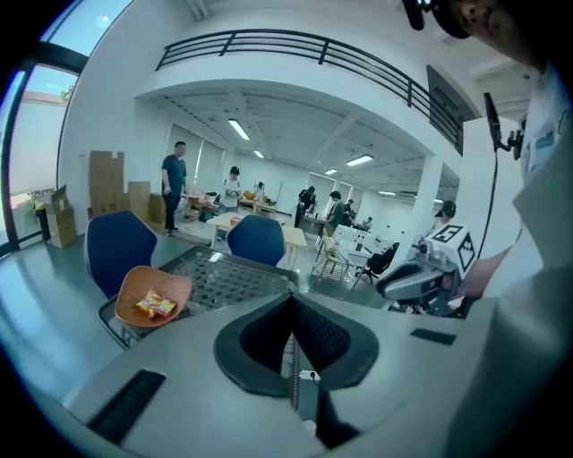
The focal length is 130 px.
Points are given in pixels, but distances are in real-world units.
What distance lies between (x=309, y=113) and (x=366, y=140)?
1.370 meters

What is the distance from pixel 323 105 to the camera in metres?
1.712

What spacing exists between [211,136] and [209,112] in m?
1.771

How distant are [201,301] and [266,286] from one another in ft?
0.913

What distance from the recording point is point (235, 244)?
0.988 m

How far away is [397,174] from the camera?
3.546 meters

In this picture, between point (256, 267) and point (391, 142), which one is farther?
point (391, 142)

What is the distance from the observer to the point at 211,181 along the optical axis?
16.879ft

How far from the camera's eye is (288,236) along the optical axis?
1.903 m

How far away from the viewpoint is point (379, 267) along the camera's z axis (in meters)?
2.400

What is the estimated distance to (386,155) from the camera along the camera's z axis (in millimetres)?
2653

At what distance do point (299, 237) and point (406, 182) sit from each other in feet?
15.676

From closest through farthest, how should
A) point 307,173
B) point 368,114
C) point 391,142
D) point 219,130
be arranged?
point 368,114
point 391,142
point 219,130
point 307,173

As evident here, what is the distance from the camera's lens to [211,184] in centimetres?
520.5

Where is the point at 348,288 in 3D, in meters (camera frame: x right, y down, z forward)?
(0.893, 0.899, 1.811)

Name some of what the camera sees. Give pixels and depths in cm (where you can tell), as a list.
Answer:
- hall [174,182]: 197.0 cm
- bowl [153,292]

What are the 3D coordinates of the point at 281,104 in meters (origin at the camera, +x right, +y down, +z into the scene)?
(-0.123, -2.251, 1.944)

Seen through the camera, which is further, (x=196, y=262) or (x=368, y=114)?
(x=368, y=114)
